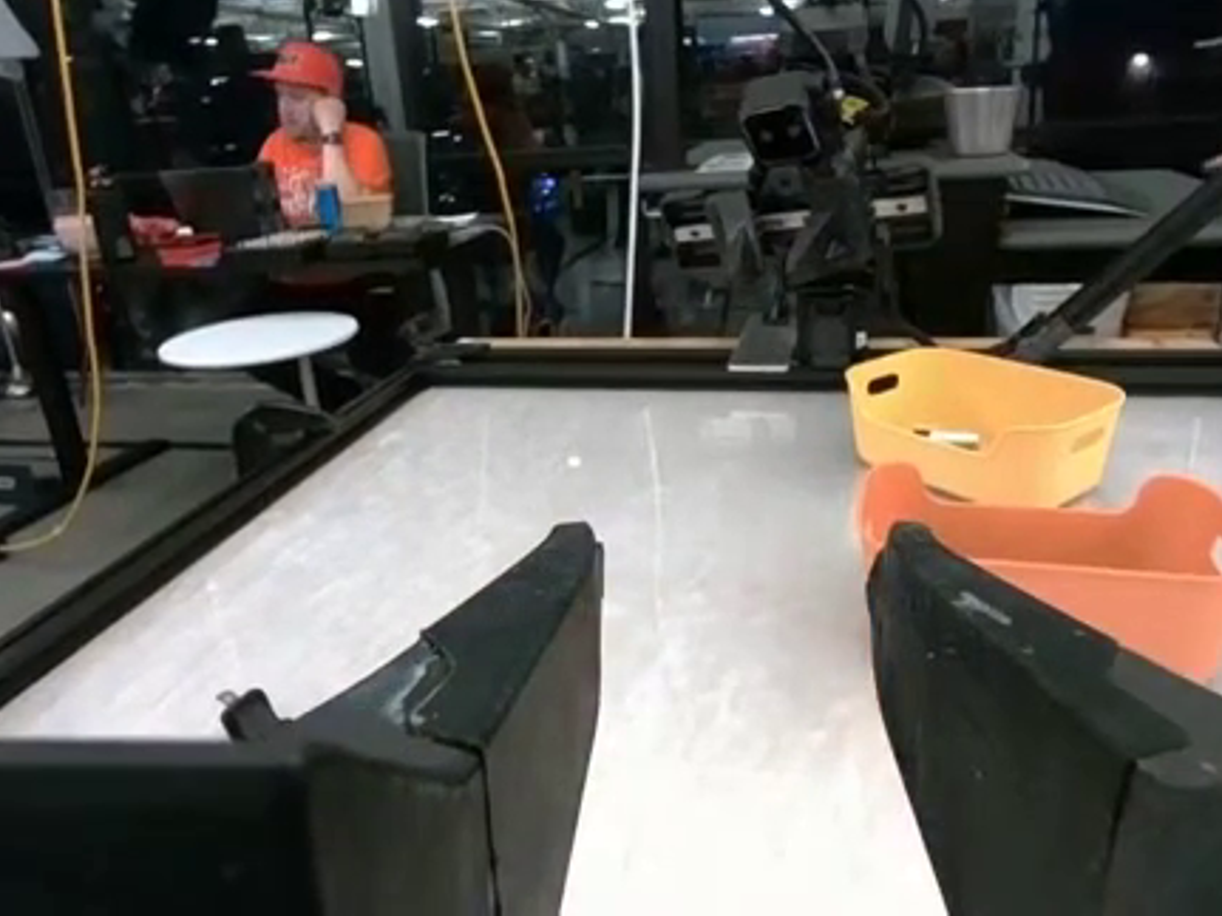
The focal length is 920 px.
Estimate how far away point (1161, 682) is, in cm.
6.6
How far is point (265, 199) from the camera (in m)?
2.22
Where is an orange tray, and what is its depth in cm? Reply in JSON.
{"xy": [1141, 588], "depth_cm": 35.8}
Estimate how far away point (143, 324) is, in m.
2.35
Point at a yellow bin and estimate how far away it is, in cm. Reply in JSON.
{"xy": [956, 395], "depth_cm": 64.0}
